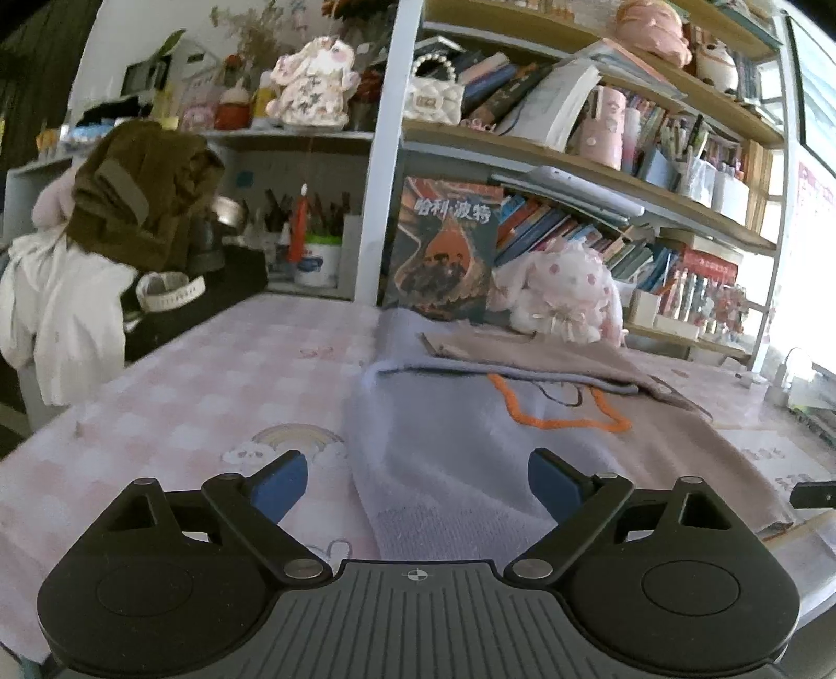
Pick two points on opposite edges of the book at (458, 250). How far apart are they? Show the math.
Physical size ≈ 16.6 cm
Opposite edges: (394, 240), (494, 257)
Apparent size = √((494 − 394)² + (257 − 240)²) = 101 px
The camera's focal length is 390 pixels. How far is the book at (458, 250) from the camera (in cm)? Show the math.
Depth = focal length × physical size / apparent size = 390 × 16.6 / 101 = 64.1 cm
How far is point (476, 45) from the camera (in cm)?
61.3
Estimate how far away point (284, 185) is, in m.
0.855
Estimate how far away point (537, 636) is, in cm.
4.3
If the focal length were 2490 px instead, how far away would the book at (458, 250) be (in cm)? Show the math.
Depth = focal length × physical size / apparent size = 2490 × 16.6 / 101 = 409.2 cm
